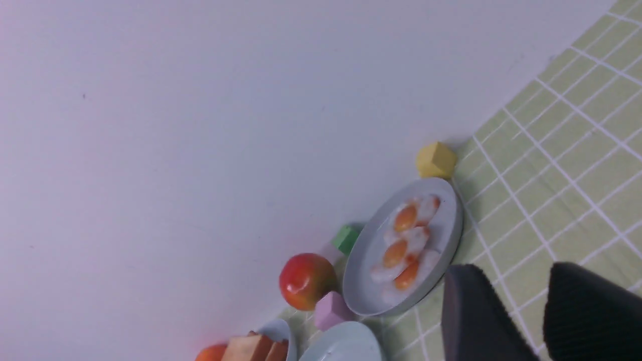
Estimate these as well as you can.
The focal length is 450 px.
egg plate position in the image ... 442,251
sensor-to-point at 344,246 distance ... 61.7 cm
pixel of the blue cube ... can't see any blue cube
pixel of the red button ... not visible
